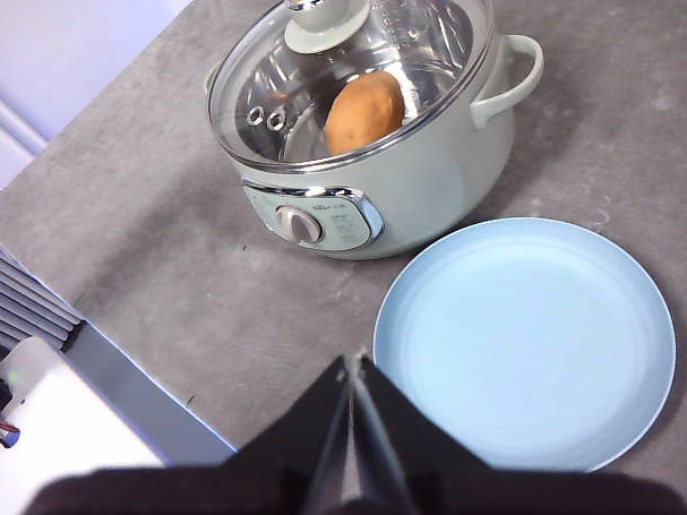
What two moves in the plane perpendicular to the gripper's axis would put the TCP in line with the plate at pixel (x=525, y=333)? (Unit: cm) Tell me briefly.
You'd move 12.9 centimetres to the right and 10.7 centimetres down.
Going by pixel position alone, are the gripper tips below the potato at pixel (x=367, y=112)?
Yes.
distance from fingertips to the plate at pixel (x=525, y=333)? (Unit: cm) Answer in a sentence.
The plate at pixel (x=525, y=333) sits 27.5 centimetres from the gripper's fingertips.
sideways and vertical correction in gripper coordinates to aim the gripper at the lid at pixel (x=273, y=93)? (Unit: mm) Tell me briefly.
Shift 71 millimetres to the left and 54 millimetres up.
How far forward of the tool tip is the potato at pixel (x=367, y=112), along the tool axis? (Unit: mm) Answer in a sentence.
Depth-wise, along the approach, the potato at pixel (x=367, y=112) lies in front of the fingers by 320 millimetres.
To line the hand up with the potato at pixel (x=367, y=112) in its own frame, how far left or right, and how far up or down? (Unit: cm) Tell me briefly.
It's 1.3 centimetres to the right and 4.2 centimetres up.
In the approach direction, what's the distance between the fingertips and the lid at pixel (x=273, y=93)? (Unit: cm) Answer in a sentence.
Depth-wise, along the approach, the lid at pixel (x=273, y=93) lies in front of the fingers by 37.9 centimetres.
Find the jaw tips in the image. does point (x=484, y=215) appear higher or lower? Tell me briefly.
In the image, point (x=484, y=215) appears higher than the jaw tips.
